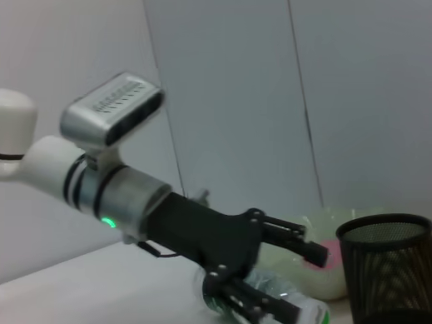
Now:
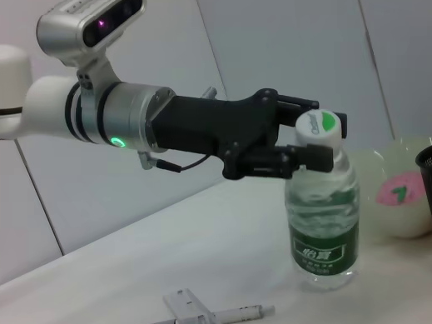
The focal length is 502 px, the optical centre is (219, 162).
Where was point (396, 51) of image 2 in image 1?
[331, 129]
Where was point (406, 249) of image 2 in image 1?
hidden
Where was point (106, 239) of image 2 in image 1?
[36, 273]
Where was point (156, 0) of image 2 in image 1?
[118, 47]
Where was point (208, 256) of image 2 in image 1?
[141, 301]
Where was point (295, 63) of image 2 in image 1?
[242, 125]
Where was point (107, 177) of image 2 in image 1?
[46, 211]
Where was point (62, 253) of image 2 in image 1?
out of view
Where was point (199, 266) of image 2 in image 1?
[131, 309]
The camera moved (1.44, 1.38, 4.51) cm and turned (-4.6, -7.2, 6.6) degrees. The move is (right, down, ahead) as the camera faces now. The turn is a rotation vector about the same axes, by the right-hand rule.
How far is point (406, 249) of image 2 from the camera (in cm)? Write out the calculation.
In image 1: hidden, so can't triangulate
Estimated depth ≈ 49.0 cm
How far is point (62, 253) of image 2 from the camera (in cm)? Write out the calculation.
In image 1: out of view, so can't triangulate
Estimated depth ≈ 86.6 cm
